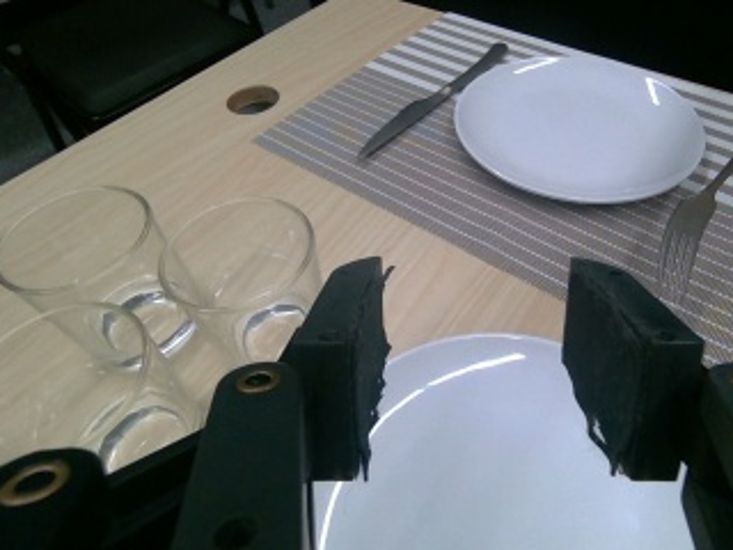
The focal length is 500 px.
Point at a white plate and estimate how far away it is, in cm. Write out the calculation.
Location: (576, 127)
Opposite edges: (456, 130), (702, 130)
Apparent size = 702 - 456 = 246 px
Physical size ≈ 19.9 cm
Depth = focal length × physical size / apparent size = 500 × 19.9 / 246 = 40.4 cm
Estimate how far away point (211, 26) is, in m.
1.027
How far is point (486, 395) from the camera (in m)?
0.270
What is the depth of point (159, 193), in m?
0.391
